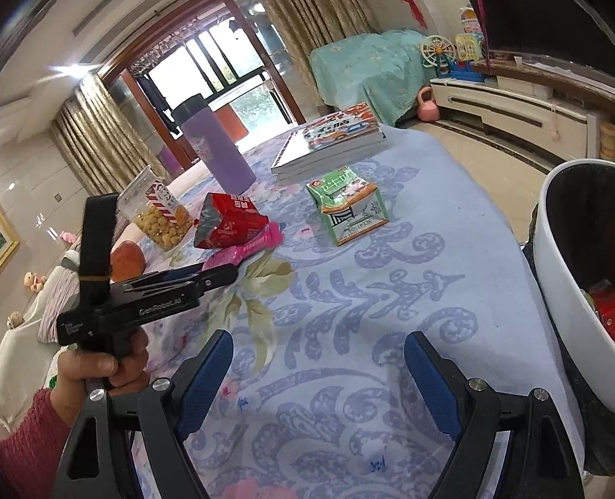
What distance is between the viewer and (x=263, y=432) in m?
0.109

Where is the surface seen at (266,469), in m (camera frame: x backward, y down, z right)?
(-0.092, 0.112, -0.023)

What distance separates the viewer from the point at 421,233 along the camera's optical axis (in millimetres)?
155

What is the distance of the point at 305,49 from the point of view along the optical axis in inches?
68.17

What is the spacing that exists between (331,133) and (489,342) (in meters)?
0.321

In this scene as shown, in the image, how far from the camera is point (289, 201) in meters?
0.280

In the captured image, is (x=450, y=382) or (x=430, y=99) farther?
(x=430, y=99)

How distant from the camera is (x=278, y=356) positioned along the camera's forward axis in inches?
5.57

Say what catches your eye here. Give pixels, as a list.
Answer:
- white bin (573, 295)

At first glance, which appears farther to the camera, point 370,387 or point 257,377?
point 257,377

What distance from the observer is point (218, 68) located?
2555 mm

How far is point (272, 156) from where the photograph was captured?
46.0 cm

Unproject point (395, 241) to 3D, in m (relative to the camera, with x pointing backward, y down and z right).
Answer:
(-0.161, -0.006, 0.058)

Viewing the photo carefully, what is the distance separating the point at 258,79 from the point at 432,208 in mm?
3503

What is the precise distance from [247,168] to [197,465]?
39.4 centimetres

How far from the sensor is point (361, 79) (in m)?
1.342

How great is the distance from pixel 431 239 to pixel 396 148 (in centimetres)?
15.8

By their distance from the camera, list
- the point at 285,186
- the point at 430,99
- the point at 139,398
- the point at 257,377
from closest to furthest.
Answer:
the point at 139,398 < the point at 257,377 < the point at 285,186 < the point at 430,99
